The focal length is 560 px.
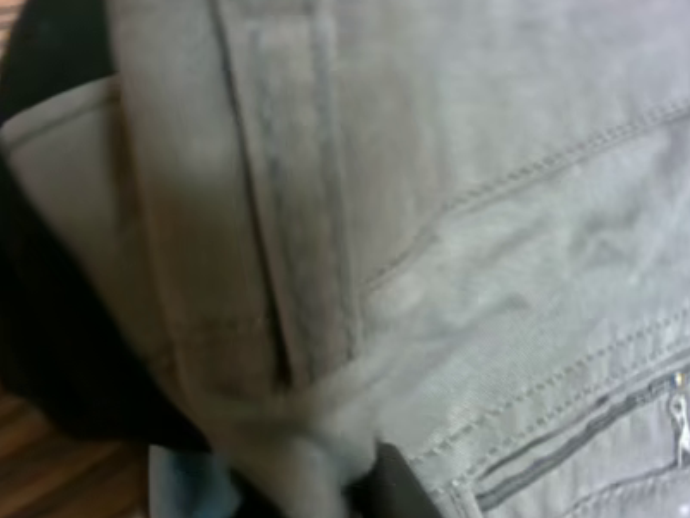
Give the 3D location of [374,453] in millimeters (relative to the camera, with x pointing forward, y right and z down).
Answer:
(86, 5, 30)

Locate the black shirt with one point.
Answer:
[49, 305]

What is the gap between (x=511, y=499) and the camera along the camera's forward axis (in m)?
0.110

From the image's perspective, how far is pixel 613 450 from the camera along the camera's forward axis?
0.124 meters

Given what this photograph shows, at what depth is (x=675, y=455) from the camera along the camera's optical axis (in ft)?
0.440

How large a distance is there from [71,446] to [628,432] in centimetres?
11.7

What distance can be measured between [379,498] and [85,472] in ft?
0.184

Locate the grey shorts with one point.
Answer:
[566,219]

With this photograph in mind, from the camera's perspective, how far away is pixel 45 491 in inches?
3.69

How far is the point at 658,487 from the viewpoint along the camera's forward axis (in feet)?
0.435

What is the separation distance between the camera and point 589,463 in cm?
12.1

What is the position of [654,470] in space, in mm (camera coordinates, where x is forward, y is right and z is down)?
(132, 73, 50)

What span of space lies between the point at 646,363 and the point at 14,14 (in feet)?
0.480

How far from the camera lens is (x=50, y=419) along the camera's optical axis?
9.2 centimetres

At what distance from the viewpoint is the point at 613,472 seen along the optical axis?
125 millimetres
